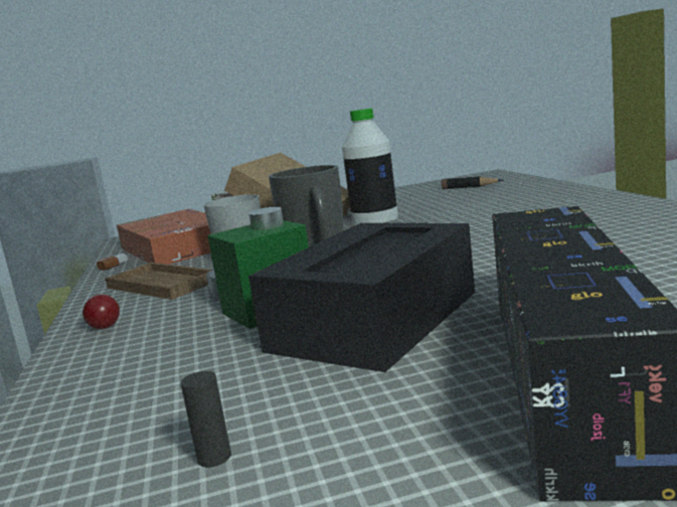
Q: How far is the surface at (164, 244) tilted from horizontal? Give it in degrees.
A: 90°
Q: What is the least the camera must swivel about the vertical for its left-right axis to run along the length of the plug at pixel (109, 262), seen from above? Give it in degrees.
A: 57°
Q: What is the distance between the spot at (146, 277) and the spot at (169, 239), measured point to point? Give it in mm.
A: 70 millimeters
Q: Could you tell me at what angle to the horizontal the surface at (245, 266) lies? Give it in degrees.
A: 90°
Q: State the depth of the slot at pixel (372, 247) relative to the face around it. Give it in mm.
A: 4 millimeters
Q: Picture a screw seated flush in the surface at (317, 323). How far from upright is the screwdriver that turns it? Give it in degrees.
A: 90°
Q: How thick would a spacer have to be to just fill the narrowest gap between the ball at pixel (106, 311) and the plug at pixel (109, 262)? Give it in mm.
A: 211 millimeters
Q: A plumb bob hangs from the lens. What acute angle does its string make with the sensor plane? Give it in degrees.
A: 15°
